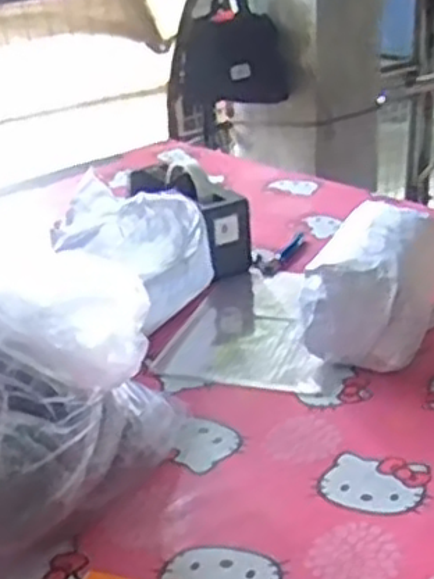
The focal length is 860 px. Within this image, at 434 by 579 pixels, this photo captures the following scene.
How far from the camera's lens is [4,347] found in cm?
53.9

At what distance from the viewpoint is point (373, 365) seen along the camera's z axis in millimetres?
793

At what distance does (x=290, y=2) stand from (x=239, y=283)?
1.406 meters

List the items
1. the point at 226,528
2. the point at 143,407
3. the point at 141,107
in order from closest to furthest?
the point at 226,528
the point at 143,407
the point at 141,107

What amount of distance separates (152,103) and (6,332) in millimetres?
1827

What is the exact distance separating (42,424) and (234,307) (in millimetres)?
459

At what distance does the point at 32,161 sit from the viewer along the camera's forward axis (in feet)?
6.780

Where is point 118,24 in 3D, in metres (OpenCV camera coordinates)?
(-0.243, -0.664, 2.203)

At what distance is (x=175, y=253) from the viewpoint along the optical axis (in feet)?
2.958

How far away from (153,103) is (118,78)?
0.401 ft

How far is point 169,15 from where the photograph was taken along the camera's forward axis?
225.4 cm

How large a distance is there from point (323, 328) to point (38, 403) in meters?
0.315

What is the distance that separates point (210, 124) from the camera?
8.323 ft

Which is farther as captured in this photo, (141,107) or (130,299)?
(141,107)

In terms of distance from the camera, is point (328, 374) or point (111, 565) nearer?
point (111, 565)

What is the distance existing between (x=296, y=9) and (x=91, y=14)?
0.514m

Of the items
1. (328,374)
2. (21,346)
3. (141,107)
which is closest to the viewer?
(21,346)

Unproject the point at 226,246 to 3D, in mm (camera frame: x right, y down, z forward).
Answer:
(11, -49, 994)

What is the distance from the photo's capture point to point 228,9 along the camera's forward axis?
2.268 m

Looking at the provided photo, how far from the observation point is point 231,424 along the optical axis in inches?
29.15

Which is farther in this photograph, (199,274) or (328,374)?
(199,274)

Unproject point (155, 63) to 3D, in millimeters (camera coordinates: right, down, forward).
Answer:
(-158, -587, 2271)

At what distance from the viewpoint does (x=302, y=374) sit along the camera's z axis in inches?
31.96
